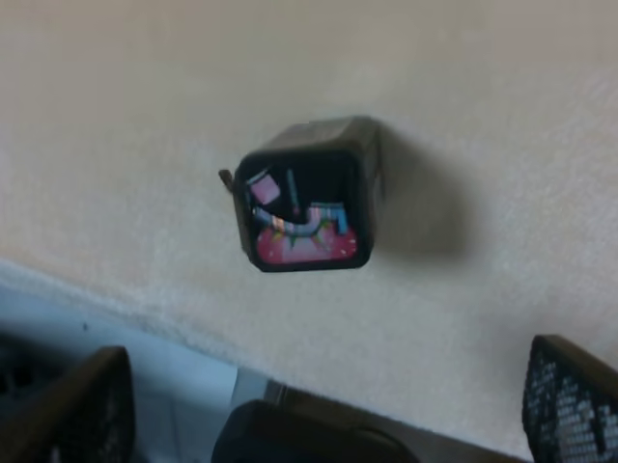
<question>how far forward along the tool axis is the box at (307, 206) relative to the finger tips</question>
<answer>0.078 metres or so.</answer>
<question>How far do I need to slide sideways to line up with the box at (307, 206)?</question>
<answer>0.004 metres to the left or so.</answer>
